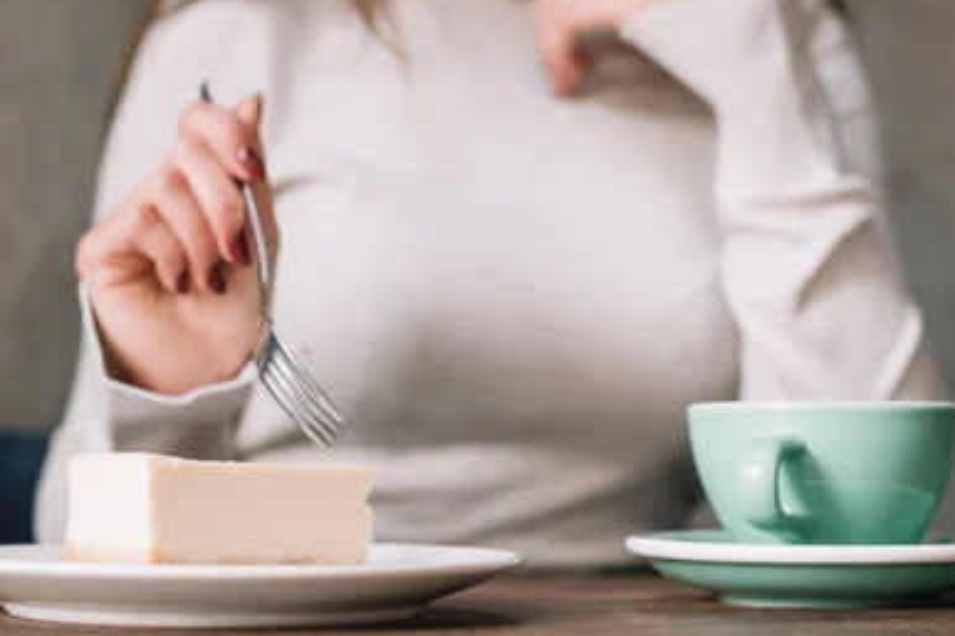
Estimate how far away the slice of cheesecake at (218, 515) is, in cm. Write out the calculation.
Edges: (69, 506), (373, 517)
Actual size ≈ 11.6 cm
Size in the image = √((373 - 69)² + (517 - 506)²) = 304 px
Focal length ≈ 1850 px
Distance from the camera = focal length × actual size / size in the image = 1850 × 11.6 / 304 = 70.6 cm
